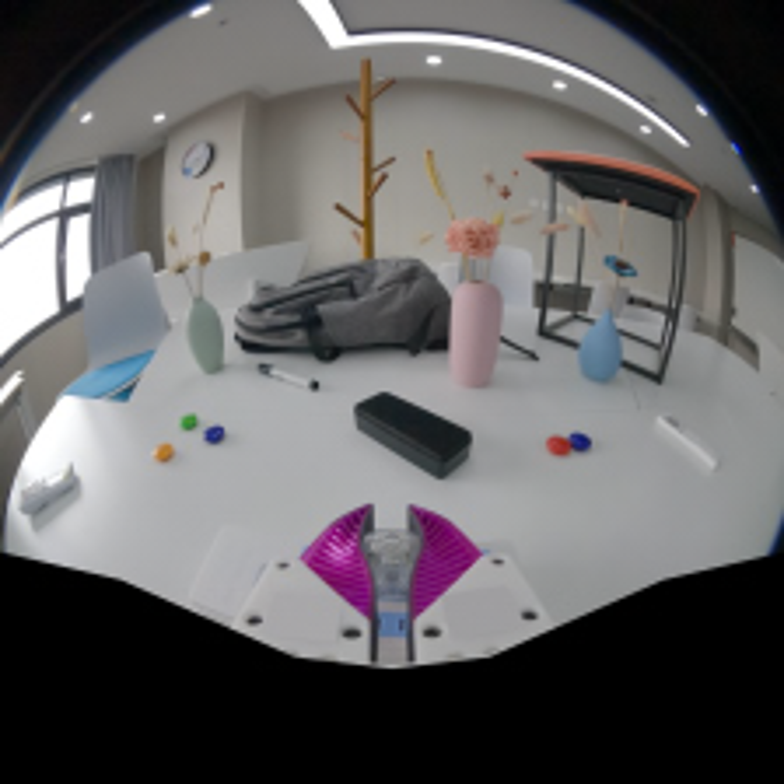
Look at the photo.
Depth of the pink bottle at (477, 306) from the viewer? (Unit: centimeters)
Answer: about 40.0cm
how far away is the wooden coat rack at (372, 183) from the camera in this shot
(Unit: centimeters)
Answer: about 93.5cm
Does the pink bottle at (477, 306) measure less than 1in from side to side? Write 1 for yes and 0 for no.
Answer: 0
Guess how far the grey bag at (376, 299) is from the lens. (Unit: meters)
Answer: about 0.542m
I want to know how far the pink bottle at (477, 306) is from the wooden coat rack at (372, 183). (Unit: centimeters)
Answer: about 85.8cm
